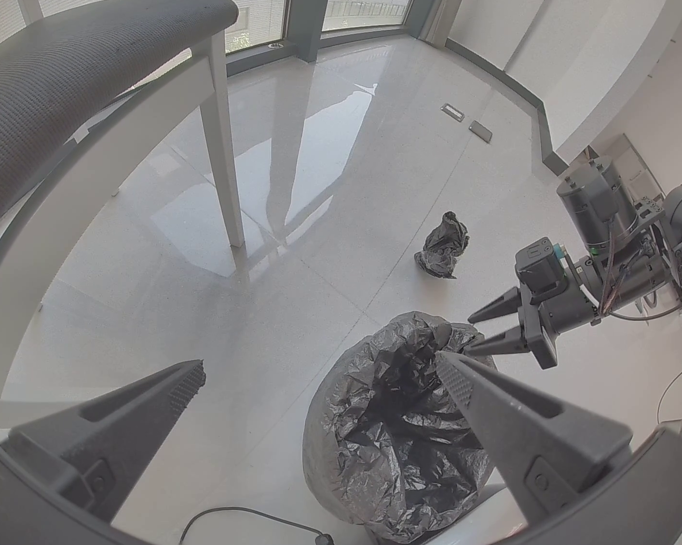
the spot at <229, 32> depth value = 25 inches
the spot at <221, 20> depth value = 5 inches
the spot at <422, 438> depth value = 12 inches
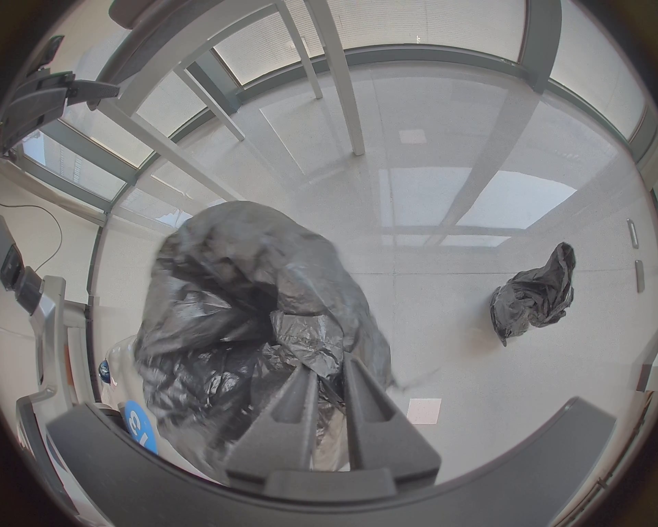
the spot at <391, 172> depth value = 14 inches
the spot at <369, 231> depth value = 13 inches
the spot at <209, 236> depth value = 5 inches
